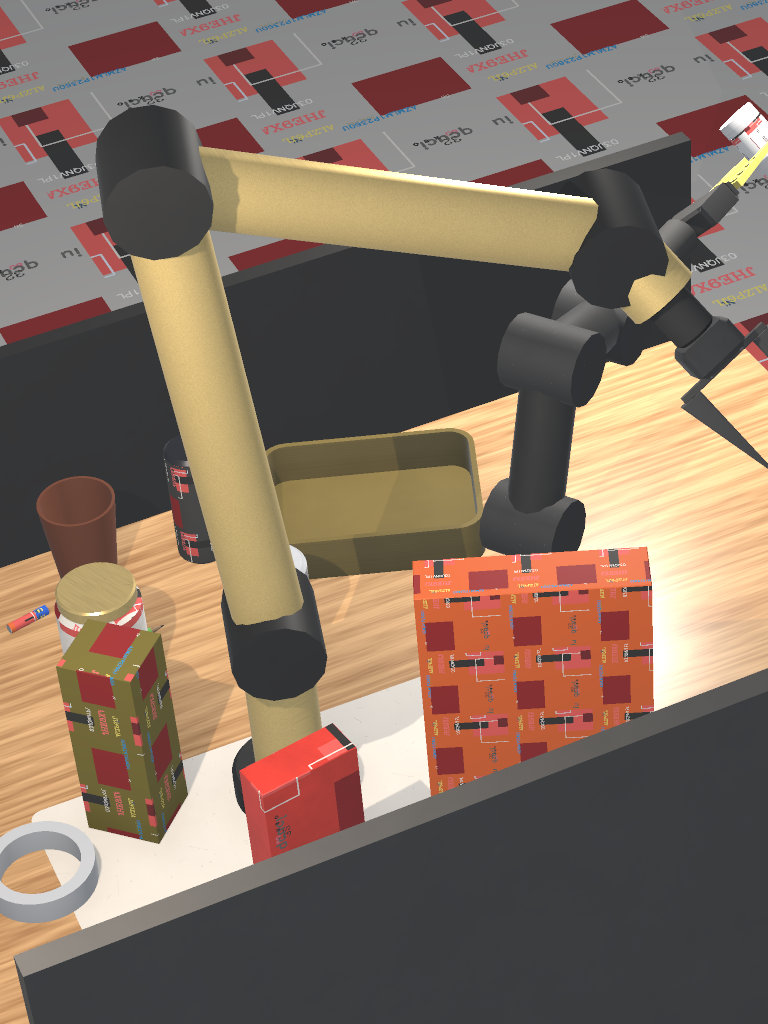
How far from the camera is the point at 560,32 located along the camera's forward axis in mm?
4841

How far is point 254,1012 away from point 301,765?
0.450m

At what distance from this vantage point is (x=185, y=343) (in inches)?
83.91

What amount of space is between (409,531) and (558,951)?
0.812 meters

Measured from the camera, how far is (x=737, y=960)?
2.046 metres

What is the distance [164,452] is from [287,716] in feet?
1.308

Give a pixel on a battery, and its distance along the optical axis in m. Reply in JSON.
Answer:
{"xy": [27, 619], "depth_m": 2.697}

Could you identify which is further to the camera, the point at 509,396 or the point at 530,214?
the point at 509,396

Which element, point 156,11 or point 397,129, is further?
point 156,11

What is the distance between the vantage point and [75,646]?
237.0cm

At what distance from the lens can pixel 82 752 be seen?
7.921 ft

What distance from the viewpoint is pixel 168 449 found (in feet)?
8.818

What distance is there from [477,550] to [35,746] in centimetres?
48.6

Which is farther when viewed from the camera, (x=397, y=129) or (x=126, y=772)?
(x=397, y=129)

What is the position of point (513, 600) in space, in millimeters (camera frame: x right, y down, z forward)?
(107, 73, 2242)

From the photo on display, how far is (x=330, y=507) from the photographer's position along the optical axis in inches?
110.49

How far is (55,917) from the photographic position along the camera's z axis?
2395mm

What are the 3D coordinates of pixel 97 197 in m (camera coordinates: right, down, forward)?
(-0.478, -0.524, 4.533)
